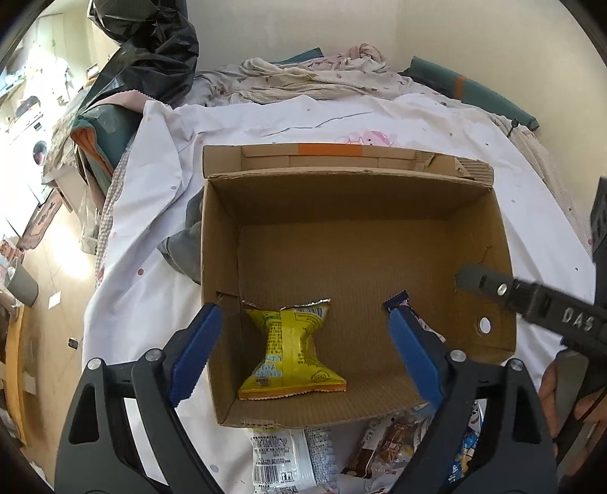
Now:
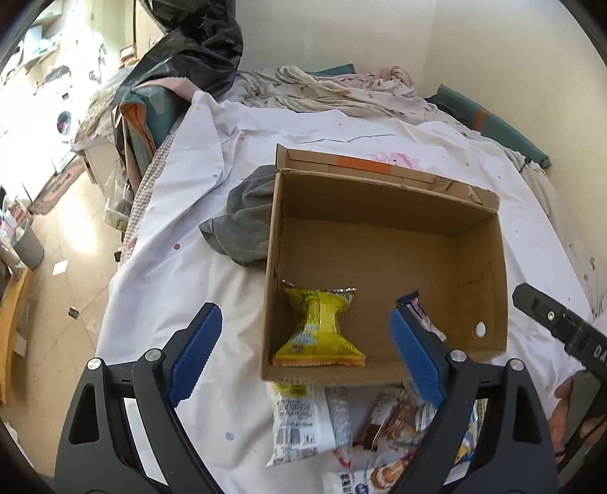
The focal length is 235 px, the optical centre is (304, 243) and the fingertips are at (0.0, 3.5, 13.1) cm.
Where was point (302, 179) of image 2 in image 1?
[237, 183]
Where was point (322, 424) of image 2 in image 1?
[300, 461]
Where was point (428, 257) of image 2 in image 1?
[415, 248]
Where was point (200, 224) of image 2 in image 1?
[158, 244]
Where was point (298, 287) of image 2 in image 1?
[259, 307]
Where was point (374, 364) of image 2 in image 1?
[359, 385]
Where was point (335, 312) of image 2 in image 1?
[301, 336]
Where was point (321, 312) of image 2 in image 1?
[284, 338]
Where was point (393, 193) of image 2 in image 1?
[362, 181]
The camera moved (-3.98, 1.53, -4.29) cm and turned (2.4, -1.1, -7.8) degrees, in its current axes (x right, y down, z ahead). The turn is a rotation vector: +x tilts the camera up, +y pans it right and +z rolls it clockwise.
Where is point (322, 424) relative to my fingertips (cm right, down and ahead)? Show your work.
Match in image 1: (300, 461)
Lens distortion: too large to triangulate
Estimated depth ≈ 16.1 cm
Right of the camera ≈ 1.5 cm
Down from the camera ≈ 15.9 cm
Offset = (right, down, depth) − fingertips = (1.5, 15.9, 16.1) − (0.0, 3.5, 13.1) = (1.5, 12.4, 3.0) cm
Between the fingers? no
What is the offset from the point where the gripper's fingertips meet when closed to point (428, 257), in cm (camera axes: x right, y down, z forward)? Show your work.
Match in image 1: (415, 248)
Lens distortion: significant, but it mostly cancels in the depth
Corrected for the turn = (415, 248) rotated by (-2.4, 1.1, 7.8) degrees = (419, 273)
Shift in y = 273 − 257 = 16 px
Pixels from centre = 273 − 243 = 30 px
Depth = (focal length × move down − pixels from centre × move ahead) / shift = (235 × 1.53 − 30 × (-4.29)) / 16 = (359.55 − (-128.7)) / 16 = 488.25 / 16 = 30.5 cm
Right of the camera ≈ 17.8 cm
Down from the camera ≈ 2.0 cm
Offset = (right, down, depth) − fingertips = (17.8, 2.0, 30.5) − (0.0, 3.5, 13.1) = (17.8, -1.5, 17.4) cm
Between the fingers? no
